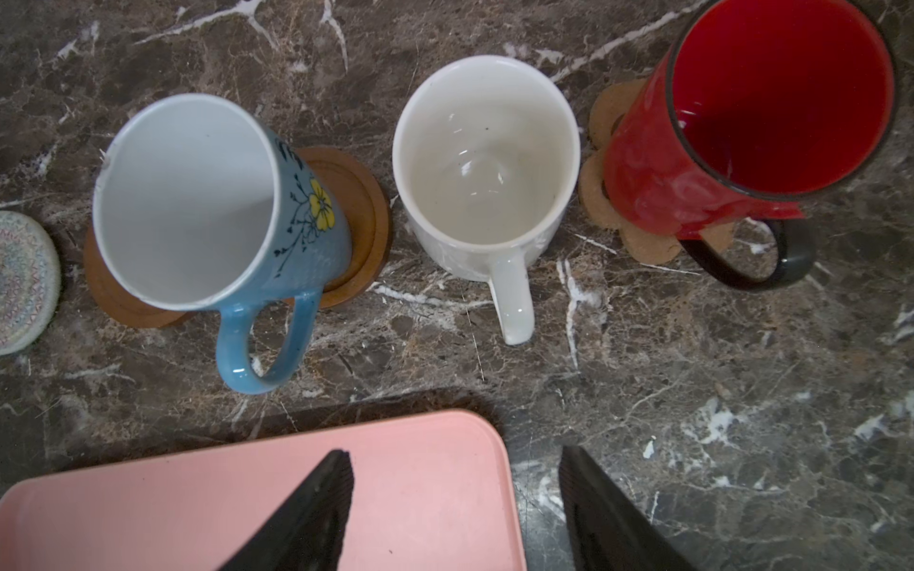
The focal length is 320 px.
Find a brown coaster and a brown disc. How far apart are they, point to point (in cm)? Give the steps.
Brown coaster: at (134, 314), depth ≈ 23.9 cm
Brown disc: at (344, 175), depth ≈ 23.1 cm
Offset across the image ≈ 18.5 cm
Depth offset = 23.9 − 23.1 = 0.8 cm
Total distance = √(offset across the image² + depth offset²) = √(18.5² + 0.8²) = 18.5 cm
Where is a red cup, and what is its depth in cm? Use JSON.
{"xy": [760, 113], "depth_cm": 17.5}
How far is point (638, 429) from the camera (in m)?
0.215
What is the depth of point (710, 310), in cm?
21.5
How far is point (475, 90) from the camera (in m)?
0.154
